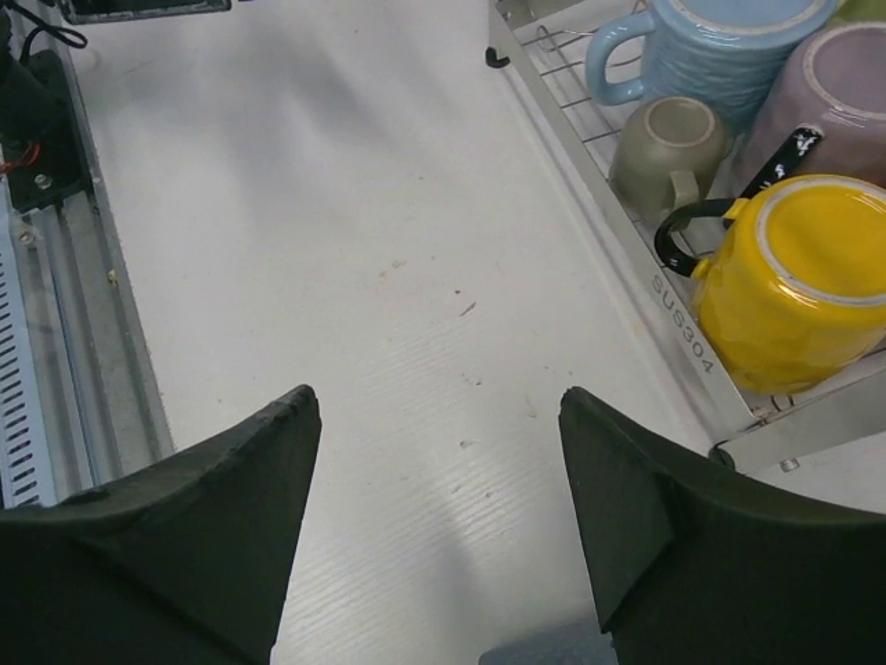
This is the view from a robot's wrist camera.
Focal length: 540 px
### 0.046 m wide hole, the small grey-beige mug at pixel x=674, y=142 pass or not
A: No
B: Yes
A: No

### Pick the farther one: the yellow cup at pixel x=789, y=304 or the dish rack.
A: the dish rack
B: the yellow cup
A: the dish rack

